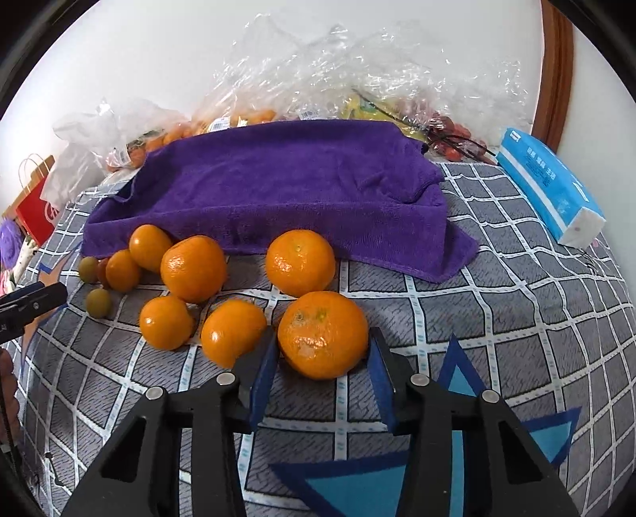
the spot at pixel [251, 138] or the spot at pixel [431, 289] in front ... the spot at pixel [431, 289]
the spot at pixel [275, 149] distance from viewpoint ... 11.2 inches
the spot at pixel [489, 282] observed depth ... 5.4 inches
